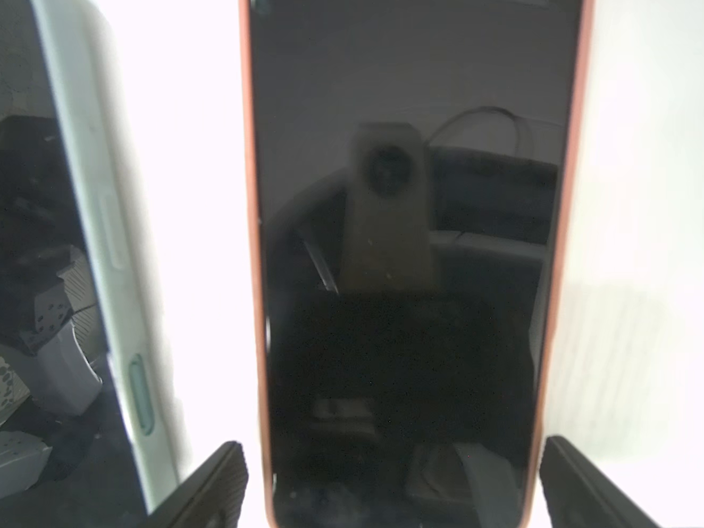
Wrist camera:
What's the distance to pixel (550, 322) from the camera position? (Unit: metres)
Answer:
0.090 m
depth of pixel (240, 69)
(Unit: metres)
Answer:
0.090 m
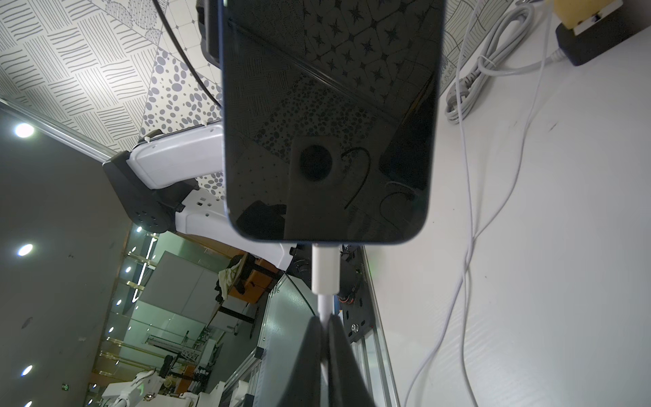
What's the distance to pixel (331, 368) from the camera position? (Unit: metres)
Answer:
0.071 m
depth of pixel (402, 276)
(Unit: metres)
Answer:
0.359 m
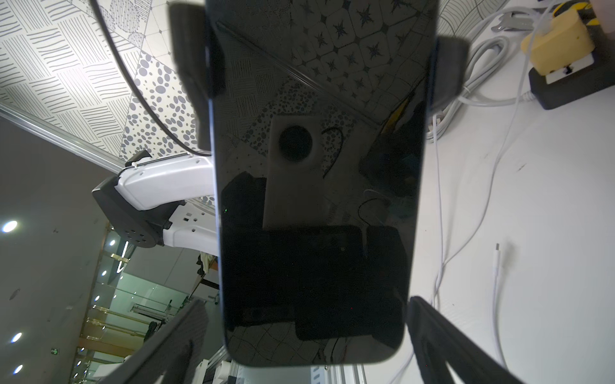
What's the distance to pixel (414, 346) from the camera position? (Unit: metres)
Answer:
0.087 m
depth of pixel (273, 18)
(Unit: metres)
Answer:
0.066 m
